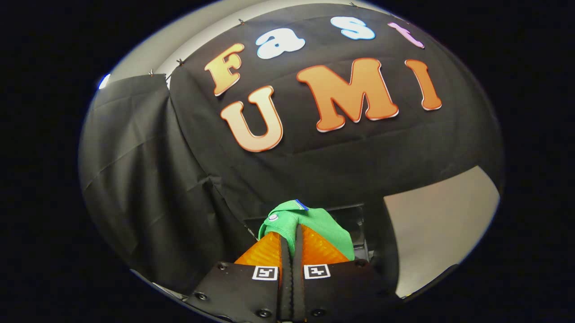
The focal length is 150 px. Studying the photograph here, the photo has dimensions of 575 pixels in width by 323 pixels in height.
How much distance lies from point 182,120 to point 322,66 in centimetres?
79.3

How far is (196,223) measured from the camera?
1.975 ft

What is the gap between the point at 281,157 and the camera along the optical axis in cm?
68.3

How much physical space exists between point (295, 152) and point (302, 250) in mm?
578

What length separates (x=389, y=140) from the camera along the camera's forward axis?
520mm

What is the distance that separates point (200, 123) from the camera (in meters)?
0.658

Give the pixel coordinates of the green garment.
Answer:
[310, 219]

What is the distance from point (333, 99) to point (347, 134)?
0.178 metres

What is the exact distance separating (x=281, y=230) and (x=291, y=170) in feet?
1.914

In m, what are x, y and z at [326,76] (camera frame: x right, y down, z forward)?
(0.140, -0.396, 0.462)

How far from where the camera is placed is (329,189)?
69.9 centimetres

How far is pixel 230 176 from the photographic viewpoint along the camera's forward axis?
0.790m

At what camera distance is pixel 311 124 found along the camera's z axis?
0.577 metres

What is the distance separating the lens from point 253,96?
56.5cm

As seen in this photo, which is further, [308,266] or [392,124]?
[392,124]

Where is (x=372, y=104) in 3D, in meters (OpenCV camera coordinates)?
(0.327, -0.275, 0.468)

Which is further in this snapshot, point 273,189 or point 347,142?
point 273,189

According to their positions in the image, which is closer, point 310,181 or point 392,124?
point 392,124
